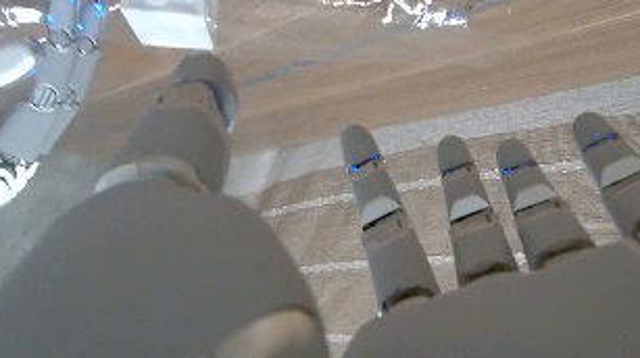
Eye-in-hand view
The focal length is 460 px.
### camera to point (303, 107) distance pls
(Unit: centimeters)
67.1

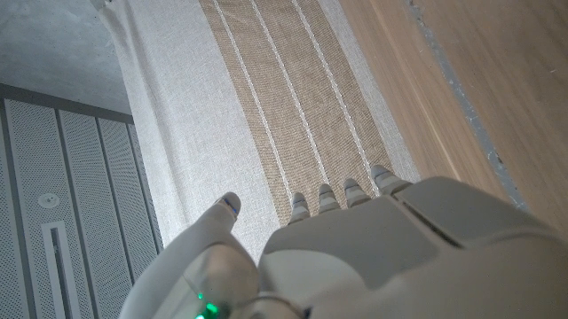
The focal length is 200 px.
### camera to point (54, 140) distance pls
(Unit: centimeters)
100.6

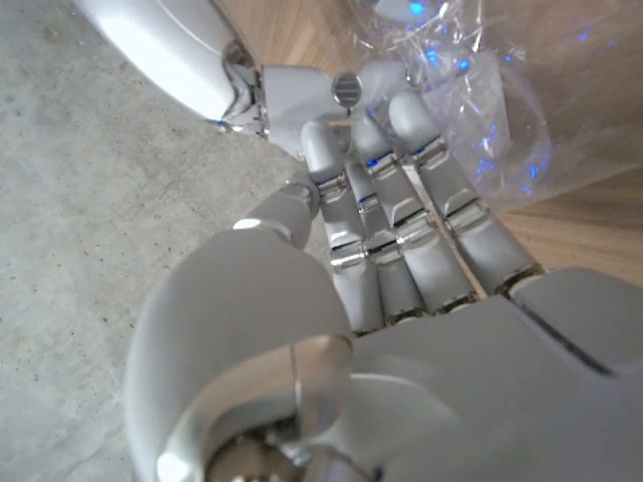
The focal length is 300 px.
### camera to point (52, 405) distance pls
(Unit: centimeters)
74.9

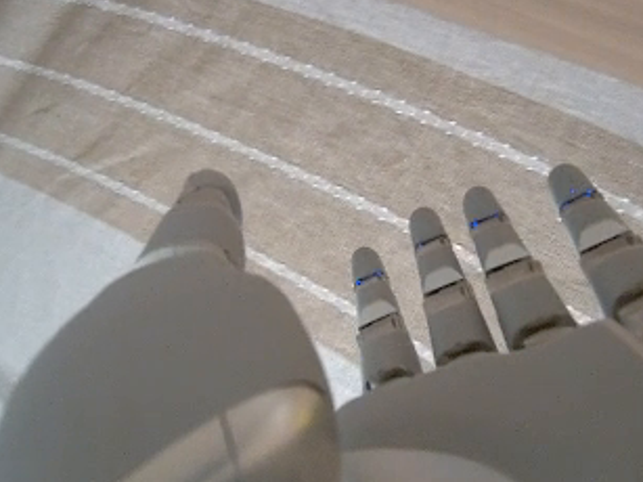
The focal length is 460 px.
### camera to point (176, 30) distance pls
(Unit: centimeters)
60.0

